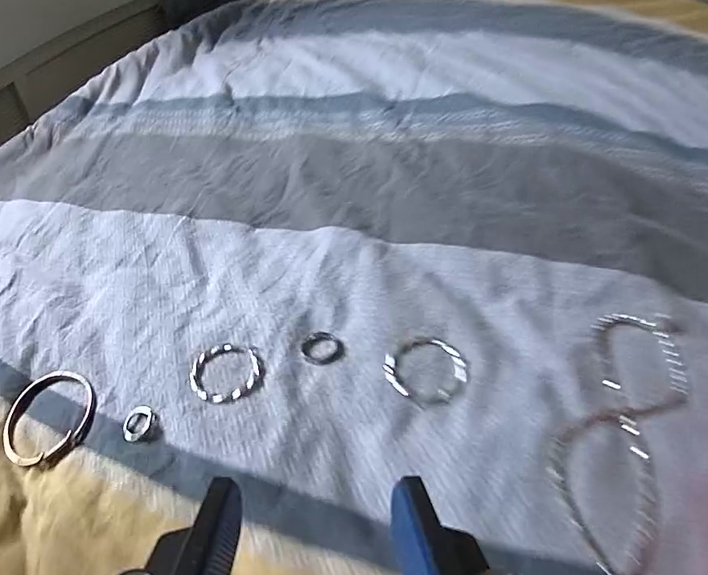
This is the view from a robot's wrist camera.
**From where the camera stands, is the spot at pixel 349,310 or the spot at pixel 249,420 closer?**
the spot at pixel 249,420

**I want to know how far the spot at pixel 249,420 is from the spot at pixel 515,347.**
14.3 centimeters

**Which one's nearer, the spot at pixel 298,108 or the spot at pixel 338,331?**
the spot at pixel 338,331

